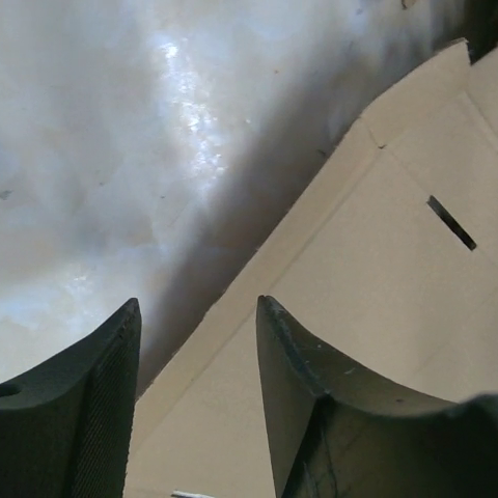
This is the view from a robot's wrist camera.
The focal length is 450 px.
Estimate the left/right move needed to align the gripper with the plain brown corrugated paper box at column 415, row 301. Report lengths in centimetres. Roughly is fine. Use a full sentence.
The left/right gap between the gripper fingers and the plain brown corrugated paper box at column 415, row 301 measures 11 centimetres right.
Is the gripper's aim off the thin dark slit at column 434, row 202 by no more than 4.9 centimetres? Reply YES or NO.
NO
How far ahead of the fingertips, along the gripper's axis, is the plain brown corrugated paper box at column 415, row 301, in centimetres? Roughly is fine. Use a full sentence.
Ignoring sideways offset, the plain brown corrugated paper box at column 415, row 301 is ahead of the fingertips along the gripper's axis by 5 centimetres.
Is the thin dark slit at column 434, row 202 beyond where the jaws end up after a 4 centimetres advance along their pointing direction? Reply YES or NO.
YES
